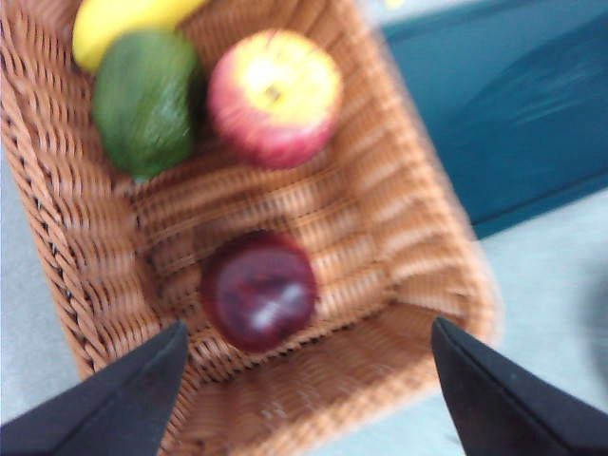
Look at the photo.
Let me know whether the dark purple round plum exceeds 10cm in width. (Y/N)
N

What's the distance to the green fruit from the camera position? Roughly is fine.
I'd say 21cm.

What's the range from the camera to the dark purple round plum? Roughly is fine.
Its depth is about 20cm.

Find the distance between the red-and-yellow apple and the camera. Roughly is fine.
21cm or so.

